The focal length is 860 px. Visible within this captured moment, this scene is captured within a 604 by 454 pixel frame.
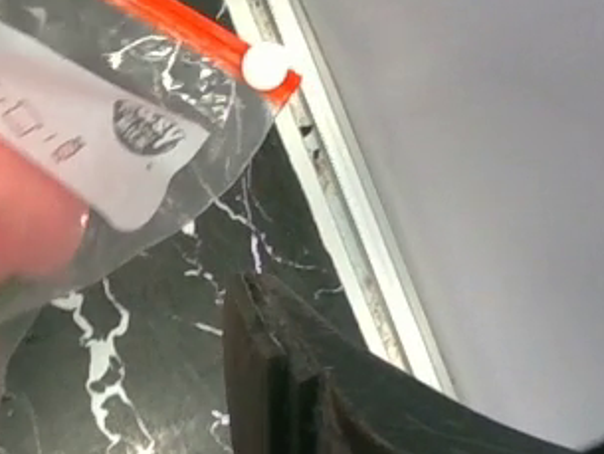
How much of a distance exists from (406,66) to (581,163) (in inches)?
3.34

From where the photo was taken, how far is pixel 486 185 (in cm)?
33.9

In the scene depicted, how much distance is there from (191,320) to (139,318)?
0.071 ft

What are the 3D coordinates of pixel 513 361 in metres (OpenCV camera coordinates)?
(0.083, 0.054, 0.372)

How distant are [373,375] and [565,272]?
23.8 centimetres

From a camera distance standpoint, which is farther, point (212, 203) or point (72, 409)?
point (212, 203)

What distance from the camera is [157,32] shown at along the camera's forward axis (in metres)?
0.341

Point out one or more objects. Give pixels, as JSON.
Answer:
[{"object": "white slider", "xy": [266, 66]}]

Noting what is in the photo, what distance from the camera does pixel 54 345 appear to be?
32.9 centimetres

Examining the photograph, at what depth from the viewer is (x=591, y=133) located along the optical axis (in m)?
0.284

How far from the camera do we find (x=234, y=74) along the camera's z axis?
0.356m

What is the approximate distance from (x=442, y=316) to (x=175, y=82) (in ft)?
0.499

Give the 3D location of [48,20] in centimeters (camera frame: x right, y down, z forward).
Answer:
(-10.0, -8.1, 32.5)

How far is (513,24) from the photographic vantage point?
11.48 inches

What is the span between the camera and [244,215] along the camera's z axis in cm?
36.1

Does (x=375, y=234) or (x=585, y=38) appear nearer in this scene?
(x=585, y=38)

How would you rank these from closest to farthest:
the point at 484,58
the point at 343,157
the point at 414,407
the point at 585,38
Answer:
the point at 414,407, the point at 585,38, the point at 484,58, the point at 343,157

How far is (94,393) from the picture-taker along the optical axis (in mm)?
335
